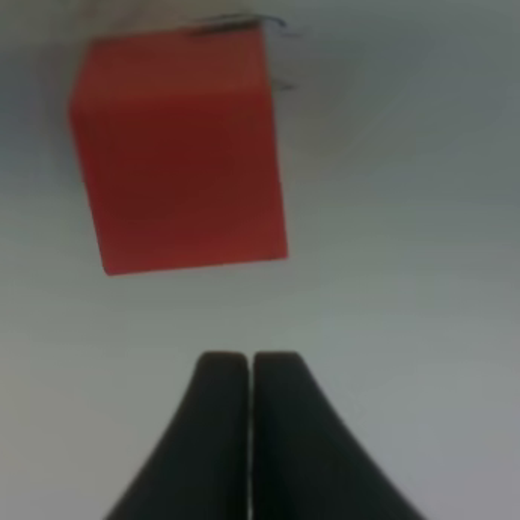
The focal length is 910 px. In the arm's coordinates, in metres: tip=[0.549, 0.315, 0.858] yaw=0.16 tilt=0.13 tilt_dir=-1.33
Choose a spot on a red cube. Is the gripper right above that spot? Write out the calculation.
Red cube: at (171, 109)
Spot straight below the gripper: (242, 147)
Error right in the image: about -0.014 m
Error up in the image: about 0.008 m
Image right, in the arm's axes = (cos(yaw), sin(yaw)) = (cos(0.16), sin(0.16)) = (0.987, 0.159)
Image up, in the arm's axes = (-sin(yaw), cos(yaw)) = (-0.159, 0.987)
Move = error right * image right + error up * image up = -0.014 * (0.987, 0.159) + 0.008 * (-0.159, 0.987) = (-0.015, 0.006) m
Target = tip + move = (0.549, 0.315) + (-0.015, 0.006) = (0.534, 0.321) m
Distance to move = sqrt((-0.015)^2 + 0.006^2) = 0.016 m
Lined up (within 0.02 m)? 0.016 < 0.02, so yes
